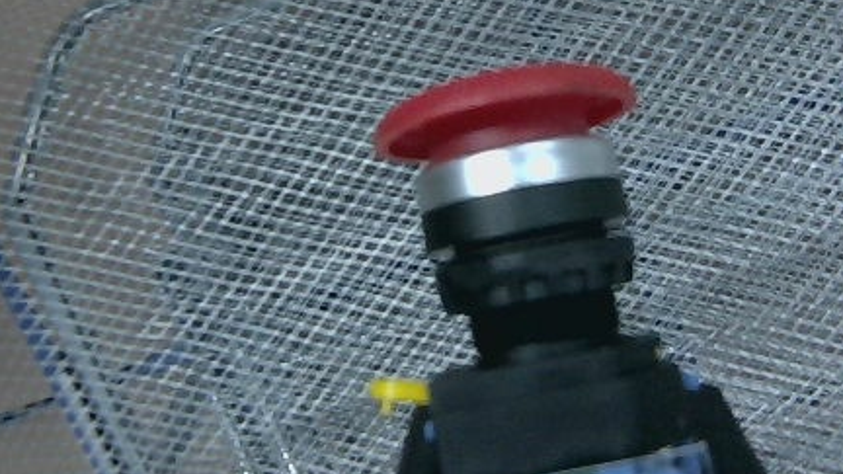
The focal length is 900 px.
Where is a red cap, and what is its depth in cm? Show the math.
Pixel: (541, 100)
Edges: (375, 133), (632, 84)
Size in pixels = √((632 - 375)² + (133 - 84)²) = 262 px
Real size ≈ 3.9 cm
Distance from the camera = focal length × real size / size in pixels = 900 × 3.9 / 262 = 13.4 cm
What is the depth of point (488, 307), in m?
0.121
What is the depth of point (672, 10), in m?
0.294
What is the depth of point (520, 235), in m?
0.121
